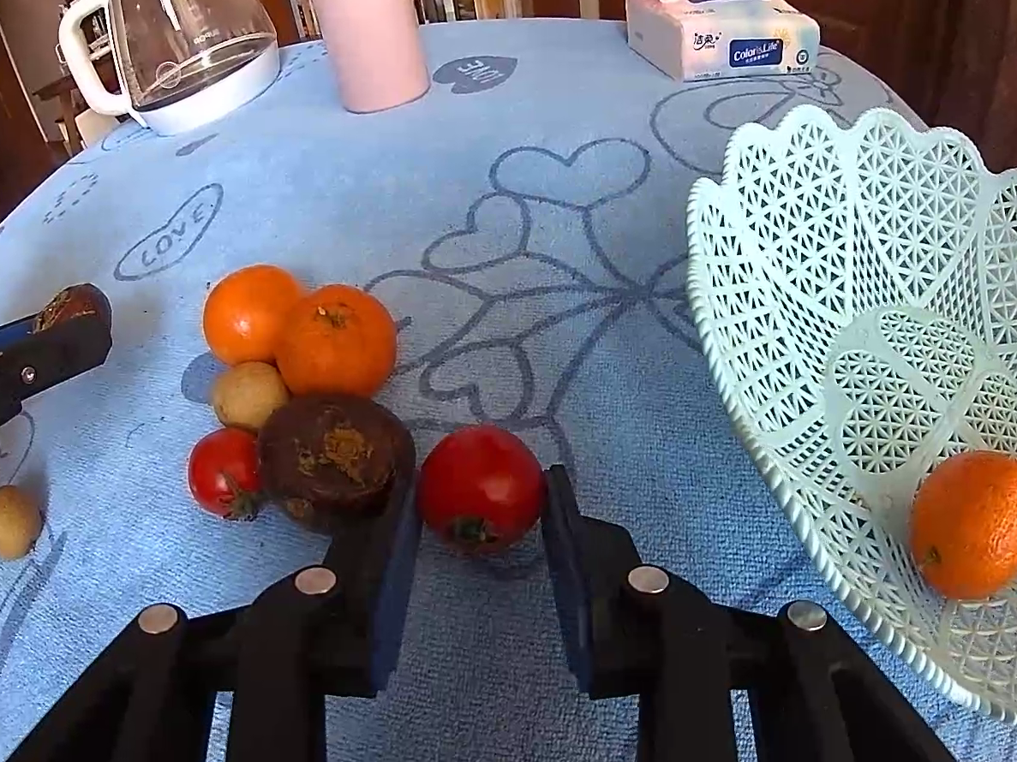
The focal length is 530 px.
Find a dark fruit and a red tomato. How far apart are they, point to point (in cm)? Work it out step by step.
Dark fruit: pixel (336, 458), depth ≈ 12.7 cm
Red tomato: pixel (480, 488), depth ≈ 11.1 cm
Difference in the image plane ≈ 3.6 cm
Depth difference = 12.7 − 11.1 = 1.6 cm
Distance = √(difference in the image plane² + depth difference²) = √(3.6² + 1.6²) = 3.9 cm
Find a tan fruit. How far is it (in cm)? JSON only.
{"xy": [248, 393], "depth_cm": 15.3}
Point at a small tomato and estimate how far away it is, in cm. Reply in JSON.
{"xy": [222, 474], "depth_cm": 13.3}
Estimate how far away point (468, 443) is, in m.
0.119
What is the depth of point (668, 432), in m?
0.144
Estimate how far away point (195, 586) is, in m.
0.130
